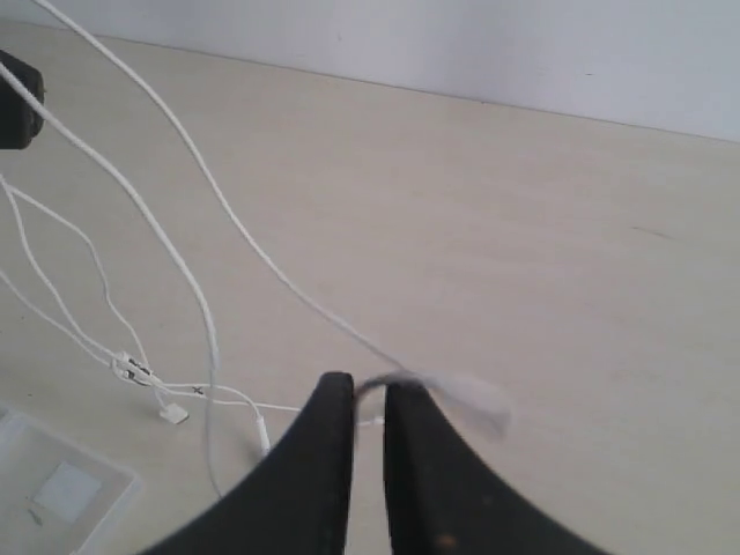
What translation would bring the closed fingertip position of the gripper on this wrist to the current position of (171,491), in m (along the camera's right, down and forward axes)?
(-0.109, 0.101, 0.202)

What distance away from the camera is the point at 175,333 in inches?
15.65

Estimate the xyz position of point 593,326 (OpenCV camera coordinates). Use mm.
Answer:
(150, 48, 382)

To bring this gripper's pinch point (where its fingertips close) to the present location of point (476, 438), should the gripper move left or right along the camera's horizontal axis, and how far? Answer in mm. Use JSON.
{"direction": "right", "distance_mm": 64}

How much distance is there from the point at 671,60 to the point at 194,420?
45.7 cm

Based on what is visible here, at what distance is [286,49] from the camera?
0.619 meters

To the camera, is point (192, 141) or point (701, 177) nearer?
point (701, 177)

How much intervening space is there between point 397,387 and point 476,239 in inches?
13.64

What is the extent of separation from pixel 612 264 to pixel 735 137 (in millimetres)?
194

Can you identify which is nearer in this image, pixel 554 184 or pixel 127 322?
pixel 127 322

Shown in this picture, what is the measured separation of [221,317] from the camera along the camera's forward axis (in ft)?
1.329

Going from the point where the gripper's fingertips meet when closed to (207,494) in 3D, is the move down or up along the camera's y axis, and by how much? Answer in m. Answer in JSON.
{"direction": "down", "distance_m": 0.102}

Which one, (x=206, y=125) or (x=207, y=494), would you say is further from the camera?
(x=206, y=125)

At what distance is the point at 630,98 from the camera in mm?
508

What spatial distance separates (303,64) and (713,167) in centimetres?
41.0

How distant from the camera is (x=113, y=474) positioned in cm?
33.1

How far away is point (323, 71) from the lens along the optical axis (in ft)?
2.032

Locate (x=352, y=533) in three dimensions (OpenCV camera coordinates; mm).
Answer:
(-8, 147, 302)

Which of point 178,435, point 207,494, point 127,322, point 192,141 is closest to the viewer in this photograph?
point 207,494

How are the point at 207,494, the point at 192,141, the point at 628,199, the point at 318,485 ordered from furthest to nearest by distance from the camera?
the point at 192,141, the point at 628,199, the point at 207,494, the point at 318,485

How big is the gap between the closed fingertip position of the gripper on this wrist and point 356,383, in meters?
0.248

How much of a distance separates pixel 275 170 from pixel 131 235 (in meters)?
0.134

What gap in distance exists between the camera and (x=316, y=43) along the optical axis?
0.599 meters

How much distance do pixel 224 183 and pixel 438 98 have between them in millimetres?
231

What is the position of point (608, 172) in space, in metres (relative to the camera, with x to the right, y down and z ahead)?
(0.205, -0.070, 0.488)

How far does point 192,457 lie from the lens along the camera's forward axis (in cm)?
33.6

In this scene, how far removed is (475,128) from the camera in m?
0.540
